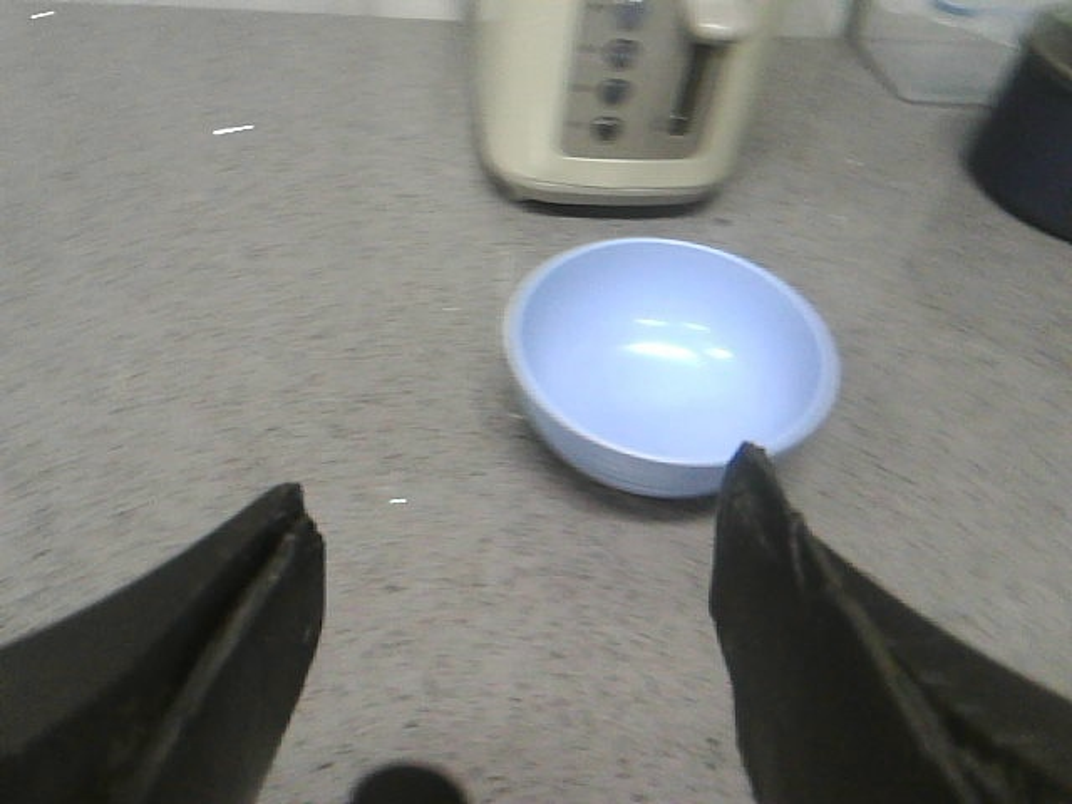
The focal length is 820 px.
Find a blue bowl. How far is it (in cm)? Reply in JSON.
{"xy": [660, 352], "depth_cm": 39.4}
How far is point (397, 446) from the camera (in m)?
0.36
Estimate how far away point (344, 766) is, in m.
0.27
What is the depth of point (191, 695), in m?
0.08
